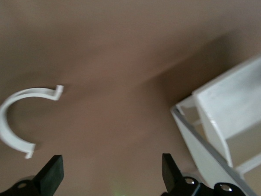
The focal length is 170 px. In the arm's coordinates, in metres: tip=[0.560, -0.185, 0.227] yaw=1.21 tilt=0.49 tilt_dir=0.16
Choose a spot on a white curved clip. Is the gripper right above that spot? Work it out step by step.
White curved clip: pixel (2, 120)
Where the gripper would land: (91, 72)
Gap right in the picture ≈ -0.201 m
Gap up in the picture ≈ -0.085 m
Picture right, in the arm's axes = (cos(yaw), sin(yaw)) = (cos(1.21), sin(1.21)) = (0.353, 0.936)
Picture up, in the arm's axes = (-sin(yaw), cos(yaw)) = (-0.936, 0.353)
Move = gap right · picture right + gap up · picture up = -0.201 · (0.353, 0.936) + (-0.085) · (-0.936, 0.353) = (0.009, -0.218) m
New position = tip + move = (0.560, -0.185) + (0.009, -0.218) = (0.569, -0.403) m
Length of the move = √(0.009² + (-0.218)²) = 0.218 m
Lined up (within 0.02 m)? 0.218 ≥ 0.02, so no
